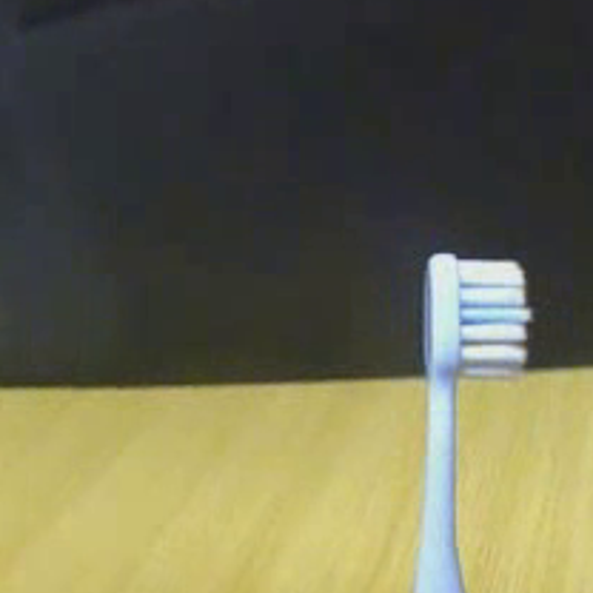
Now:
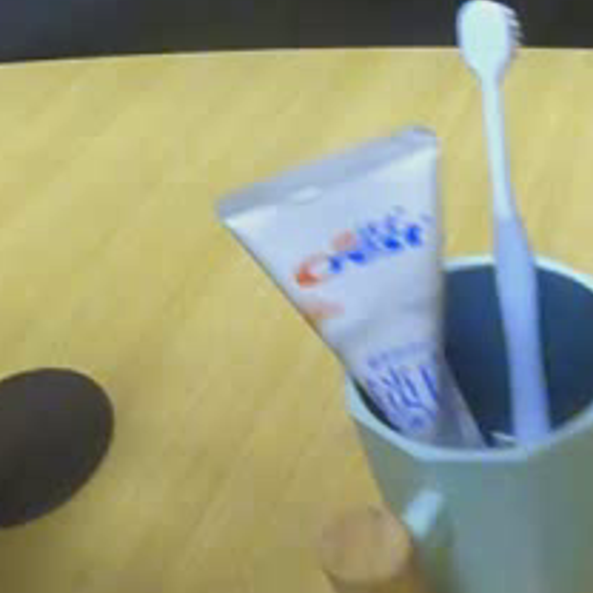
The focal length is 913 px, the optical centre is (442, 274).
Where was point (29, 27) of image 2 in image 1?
[18, 353]
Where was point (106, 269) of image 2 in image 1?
out of view
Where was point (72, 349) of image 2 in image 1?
out of view
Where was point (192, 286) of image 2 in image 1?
out of view
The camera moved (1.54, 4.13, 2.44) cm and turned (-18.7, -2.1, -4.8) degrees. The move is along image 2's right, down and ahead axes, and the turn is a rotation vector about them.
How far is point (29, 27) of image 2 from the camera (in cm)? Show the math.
Match in image 1: (18, 353)
Lens distortion: too large to triangulate
Depth by eye ≈ 69.9 cm
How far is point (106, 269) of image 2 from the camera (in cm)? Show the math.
Match in image 1: out of view, so can't triangulate
Depth by eye ≈ 44.8 cm
